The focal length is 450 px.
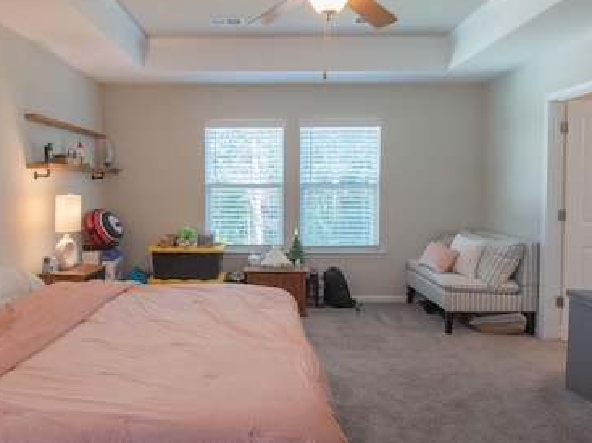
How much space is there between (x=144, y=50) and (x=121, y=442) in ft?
12.8

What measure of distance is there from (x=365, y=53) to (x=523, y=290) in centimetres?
269

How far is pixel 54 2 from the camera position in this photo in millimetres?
2707

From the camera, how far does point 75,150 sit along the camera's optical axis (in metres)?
4.22

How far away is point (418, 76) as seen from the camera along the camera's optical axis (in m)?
4.92

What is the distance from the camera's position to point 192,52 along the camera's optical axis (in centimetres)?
443

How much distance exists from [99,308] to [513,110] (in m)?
4.31

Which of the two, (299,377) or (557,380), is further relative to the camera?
(557,380)

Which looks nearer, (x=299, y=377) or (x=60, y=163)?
(x=299, y=377)

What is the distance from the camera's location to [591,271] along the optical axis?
14.0ft

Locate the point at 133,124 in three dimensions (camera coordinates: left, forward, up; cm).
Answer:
(190, 506, 112)

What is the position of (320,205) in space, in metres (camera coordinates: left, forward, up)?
(-0.26, 5.34, 0.20)

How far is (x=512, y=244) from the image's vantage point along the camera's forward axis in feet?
14.3

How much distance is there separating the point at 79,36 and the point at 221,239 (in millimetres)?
2684

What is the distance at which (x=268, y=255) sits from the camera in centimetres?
499

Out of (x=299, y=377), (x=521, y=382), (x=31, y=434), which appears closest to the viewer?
(x=31, y=434)

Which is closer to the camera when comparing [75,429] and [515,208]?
[75,429]

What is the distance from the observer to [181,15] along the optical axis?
150 inches

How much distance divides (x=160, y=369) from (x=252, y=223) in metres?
3.56

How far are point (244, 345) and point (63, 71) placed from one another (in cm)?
337

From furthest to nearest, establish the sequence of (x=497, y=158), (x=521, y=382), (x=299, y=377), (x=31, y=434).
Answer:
(x=497, y=158), (x=521, y=382), (x=299, y=377), (x=31, y=434)

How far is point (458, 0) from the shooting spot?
3.70m

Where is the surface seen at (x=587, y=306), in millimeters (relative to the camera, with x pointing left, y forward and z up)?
(-1861, 3109, -542)
